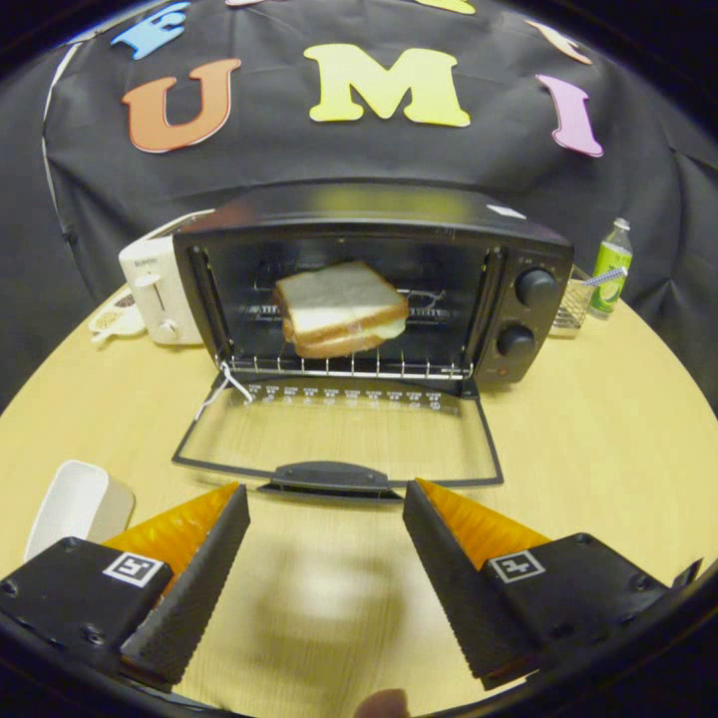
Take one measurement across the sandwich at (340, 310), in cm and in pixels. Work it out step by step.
Real size ≈ 10.3 cm
Opposite edges: (284, 324), (401, 295)
Size in the image = √((401 - 284)² + (324 - 295)²) = 121 px
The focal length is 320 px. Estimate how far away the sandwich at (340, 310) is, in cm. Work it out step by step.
Depth = focal length × real size / size in the image = 320 × 10.3 / 121 = 27.2 cm
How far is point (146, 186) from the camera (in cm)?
55.2
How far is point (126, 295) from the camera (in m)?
0.505
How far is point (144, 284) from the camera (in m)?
0.319
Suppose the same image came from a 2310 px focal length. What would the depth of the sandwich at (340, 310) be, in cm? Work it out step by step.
Depth = focal length × real size / size in the image = 2310 × 10.3 / 121 = 196.6 cm
